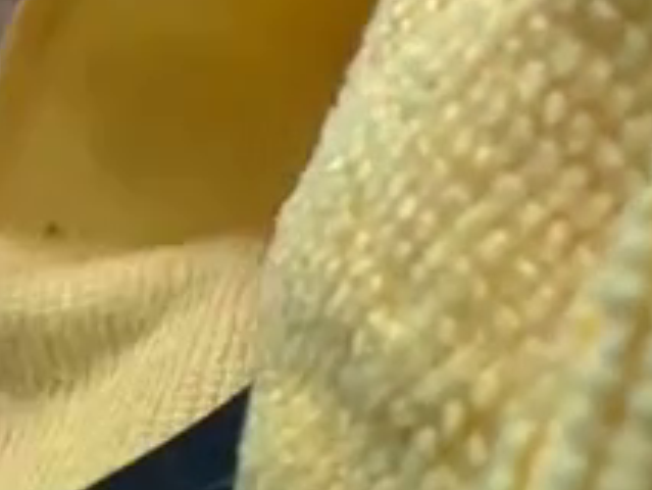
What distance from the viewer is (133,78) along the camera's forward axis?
0.499 feet

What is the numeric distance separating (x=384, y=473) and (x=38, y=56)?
108mm

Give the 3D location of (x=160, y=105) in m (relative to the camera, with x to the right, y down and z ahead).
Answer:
(-0.023, -0.021, 0.153)

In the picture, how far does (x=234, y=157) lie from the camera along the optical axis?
0.505ft

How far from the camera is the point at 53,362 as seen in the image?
0.14 meters

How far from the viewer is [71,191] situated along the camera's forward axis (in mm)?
153

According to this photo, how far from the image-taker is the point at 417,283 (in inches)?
2.43

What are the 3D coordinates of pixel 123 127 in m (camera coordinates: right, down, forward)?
(-0.029, -0.018, 0.153)

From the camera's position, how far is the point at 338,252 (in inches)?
2.63

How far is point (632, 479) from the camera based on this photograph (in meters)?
0.05

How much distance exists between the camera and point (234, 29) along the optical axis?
149mm

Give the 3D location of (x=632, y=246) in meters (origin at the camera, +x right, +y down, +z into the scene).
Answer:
(0.016, 0.000, 0.052)

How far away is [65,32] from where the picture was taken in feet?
0.49
